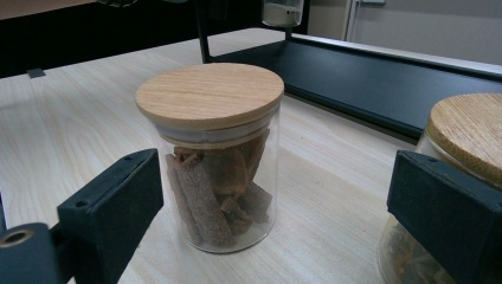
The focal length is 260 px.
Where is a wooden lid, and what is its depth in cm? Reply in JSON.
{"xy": [206, 97], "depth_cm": 11.0}
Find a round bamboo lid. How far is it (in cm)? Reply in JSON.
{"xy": [464, 126], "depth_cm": 8.9}
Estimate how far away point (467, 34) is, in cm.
126.6
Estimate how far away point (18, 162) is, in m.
0.22
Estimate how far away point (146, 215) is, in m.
0.08
